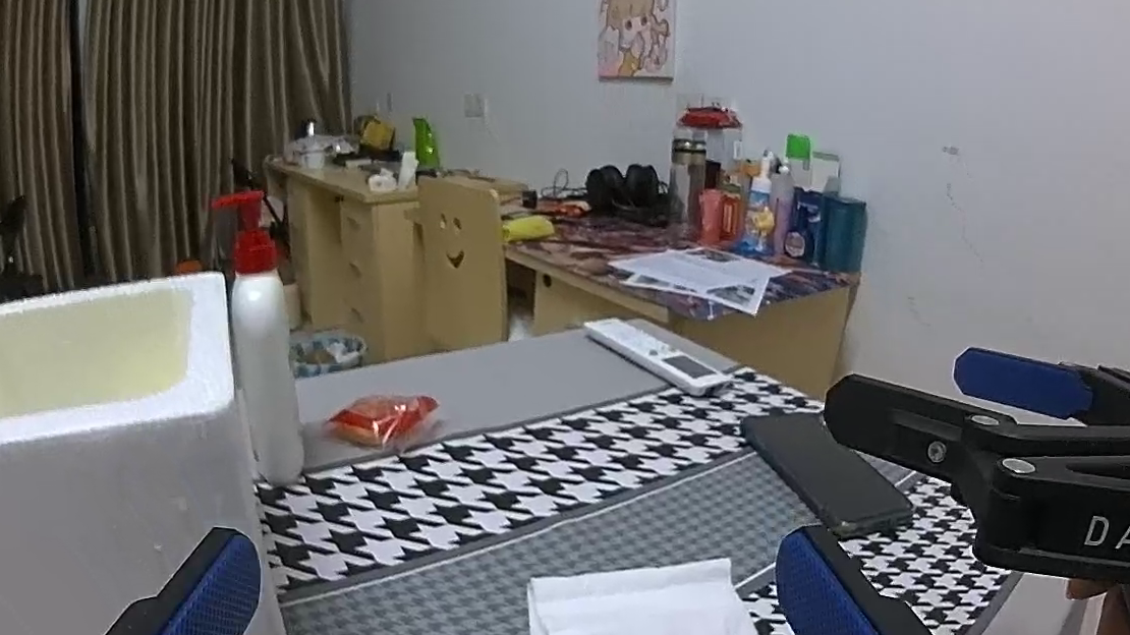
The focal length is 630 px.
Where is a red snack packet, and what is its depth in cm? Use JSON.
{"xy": [378, 418], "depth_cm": 47.1}
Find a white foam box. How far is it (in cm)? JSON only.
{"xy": [39, 468], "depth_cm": 15.5}
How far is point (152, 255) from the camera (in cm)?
324.9
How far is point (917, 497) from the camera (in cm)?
41.1
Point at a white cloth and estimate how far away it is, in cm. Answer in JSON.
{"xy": [643, 629], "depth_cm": 27.8}
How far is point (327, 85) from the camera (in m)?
3.509
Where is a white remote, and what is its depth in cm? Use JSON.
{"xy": [621, 335], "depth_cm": 66.7}
